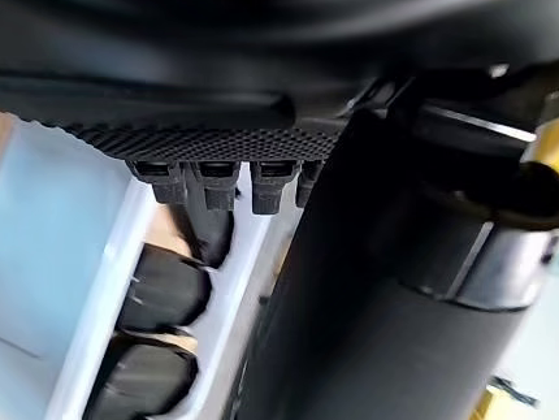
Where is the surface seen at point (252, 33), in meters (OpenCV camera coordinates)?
(-0.003, -0.021, 0.048)

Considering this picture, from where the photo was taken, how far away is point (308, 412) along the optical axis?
6.0 cm

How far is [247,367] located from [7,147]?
0.652 meters

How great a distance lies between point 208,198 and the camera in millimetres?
188

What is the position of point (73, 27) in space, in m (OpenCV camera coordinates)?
(-0.025, -0.022, 0.048)

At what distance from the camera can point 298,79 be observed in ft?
0.175

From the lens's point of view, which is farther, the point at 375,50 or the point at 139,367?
the point at 139,367

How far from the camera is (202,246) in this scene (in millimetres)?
667

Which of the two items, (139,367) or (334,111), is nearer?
(334,111)

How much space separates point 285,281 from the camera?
0.212 feet

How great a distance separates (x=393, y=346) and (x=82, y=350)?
0.453 meters

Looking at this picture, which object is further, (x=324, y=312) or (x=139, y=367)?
(x=139, y=367)

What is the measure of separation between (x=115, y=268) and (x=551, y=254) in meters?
0.434

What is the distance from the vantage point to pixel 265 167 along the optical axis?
140 millimetres

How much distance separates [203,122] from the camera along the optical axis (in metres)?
0.065

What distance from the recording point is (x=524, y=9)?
47 millimetres

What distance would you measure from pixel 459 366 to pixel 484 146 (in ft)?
0.100
